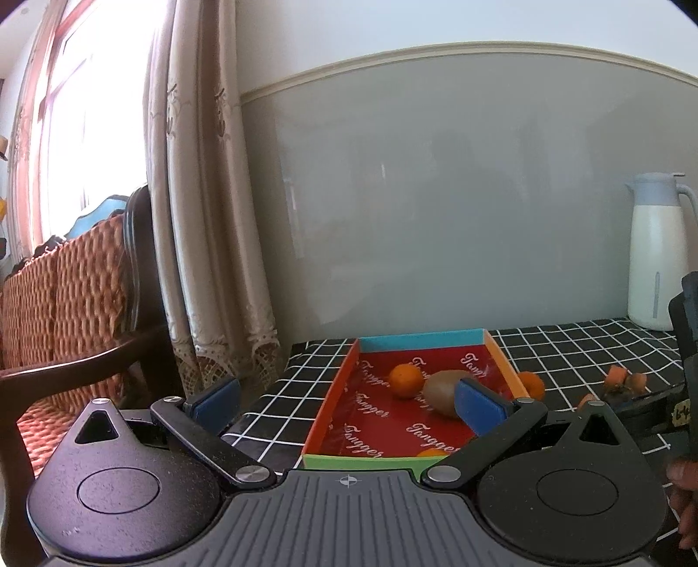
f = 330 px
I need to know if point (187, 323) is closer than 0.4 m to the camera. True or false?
False

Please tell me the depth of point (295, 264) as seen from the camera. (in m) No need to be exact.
0.65

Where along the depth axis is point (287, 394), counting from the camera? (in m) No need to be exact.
0.41

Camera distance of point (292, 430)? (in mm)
329

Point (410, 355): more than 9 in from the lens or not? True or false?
True

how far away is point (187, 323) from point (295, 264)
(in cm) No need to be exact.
25

